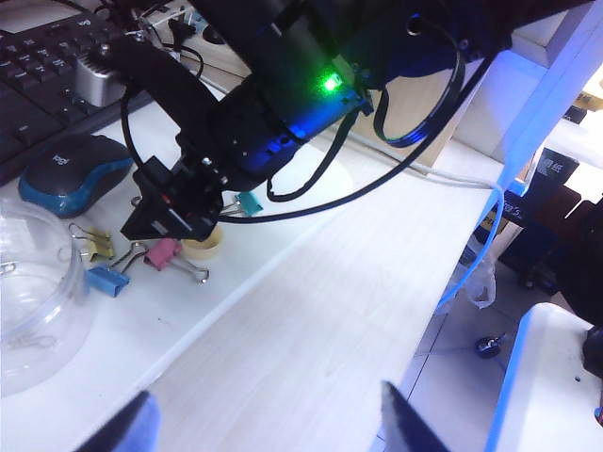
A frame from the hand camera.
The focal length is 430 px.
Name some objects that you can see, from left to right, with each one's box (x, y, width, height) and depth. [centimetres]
- black keyboard: [0, 13, 121, 173], 38.5 cm
- clear plastic jar: [0, 200, 94, 196], 26.5 cm
- black computer mouse: [19, 134, 114, 84], 32.7 cm
- yellow binder clip: [69, 223, 46, 38], 32.6 cm
- blue binder clip: [87, 242, 62, 56], 30.6 cm
- pink binder clip: [144, 238, 38, 32], 33.1 cm
- clear plastic bag: [446, 235, 50, 74], 135.4 cm
- black box: [503, 148, 76, 79], 120.1 cm

